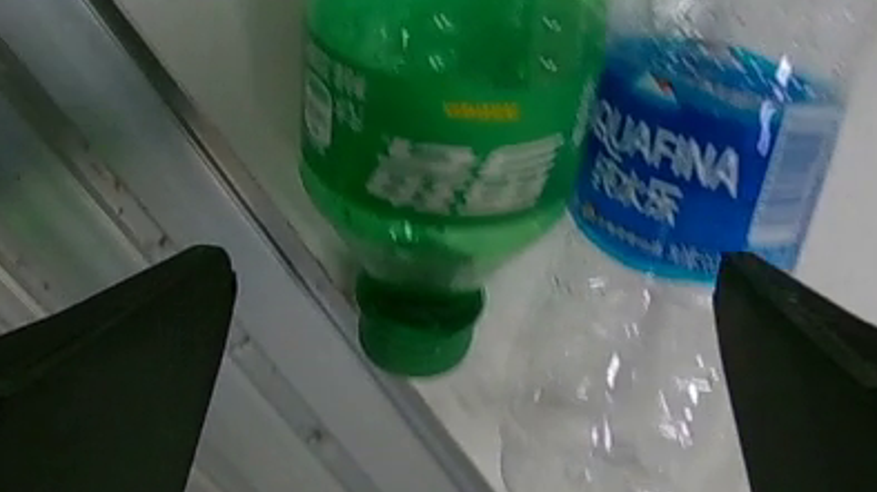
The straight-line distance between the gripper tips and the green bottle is 1.6 inches.
